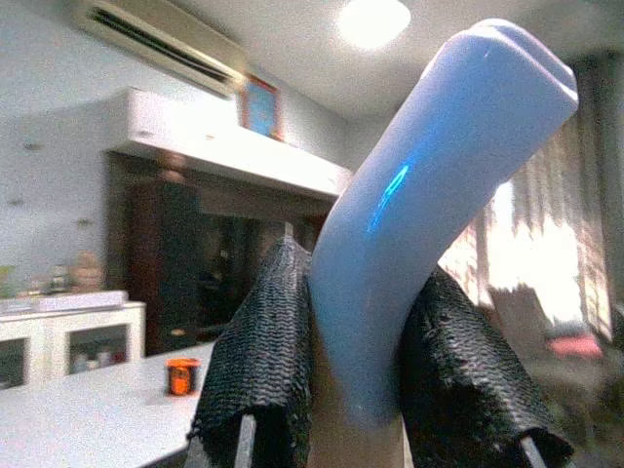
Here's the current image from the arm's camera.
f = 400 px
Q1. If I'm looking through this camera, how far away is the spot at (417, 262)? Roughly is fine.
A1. 3 inches.

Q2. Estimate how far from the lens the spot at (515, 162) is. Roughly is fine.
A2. 3 inches.

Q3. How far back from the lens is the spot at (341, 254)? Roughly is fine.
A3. 3 inches.

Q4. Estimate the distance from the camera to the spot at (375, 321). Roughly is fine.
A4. 3 inches.

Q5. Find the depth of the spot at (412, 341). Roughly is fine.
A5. 3 inches.

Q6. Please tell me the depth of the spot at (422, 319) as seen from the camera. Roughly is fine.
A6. 3 inches.

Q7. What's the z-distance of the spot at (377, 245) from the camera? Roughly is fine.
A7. 3 inches.

